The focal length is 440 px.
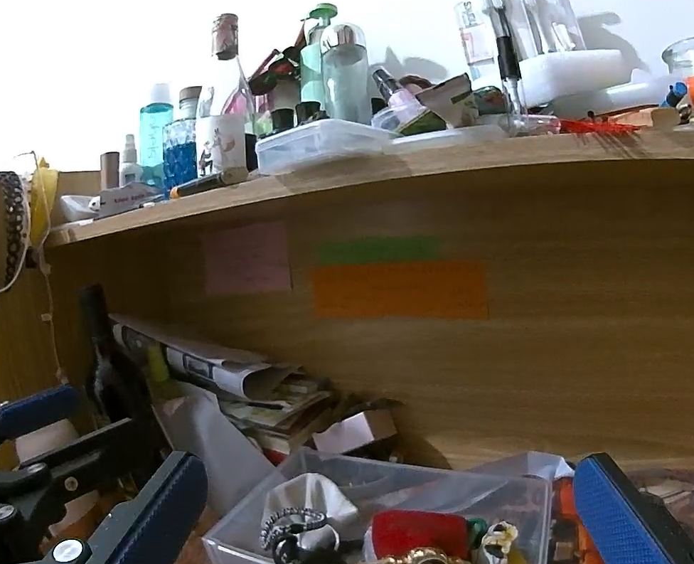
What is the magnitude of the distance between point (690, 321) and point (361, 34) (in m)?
0.422

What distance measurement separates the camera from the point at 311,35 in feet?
1.356

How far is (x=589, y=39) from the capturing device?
35.7 cm

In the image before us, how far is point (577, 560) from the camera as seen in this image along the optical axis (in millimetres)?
295

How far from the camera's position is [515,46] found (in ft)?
1.137

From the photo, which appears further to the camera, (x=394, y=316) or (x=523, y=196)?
(x=394, y=316)

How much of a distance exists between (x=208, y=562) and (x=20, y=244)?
1.292 ft

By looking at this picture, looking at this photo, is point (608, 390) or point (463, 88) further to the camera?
point (608, 390)

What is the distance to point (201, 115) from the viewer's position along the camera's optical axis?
0.368 meters

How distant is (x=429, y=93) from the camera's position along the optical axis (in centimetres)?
20.8

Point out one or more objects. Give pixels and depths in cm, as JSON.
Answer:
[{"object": "white cloth pouch", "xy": [305, 498], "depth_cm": 37.8}]

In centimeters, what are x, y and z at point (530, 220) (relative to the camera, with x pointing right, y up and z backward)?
(18.1, 6.5, -40.9)

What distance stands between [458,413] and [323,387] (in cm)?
17.1

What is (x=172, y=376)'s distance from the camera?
19.05 inches

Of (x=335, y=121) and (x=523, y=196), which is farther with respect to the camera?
(x=523, y=196)

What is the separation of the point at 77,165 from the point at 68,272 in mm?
381

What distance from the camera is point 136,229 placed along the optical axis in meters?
0.374

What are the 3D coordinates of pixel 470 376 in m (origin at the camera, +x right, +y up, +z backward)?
(0.136, -0.103, -0.462)
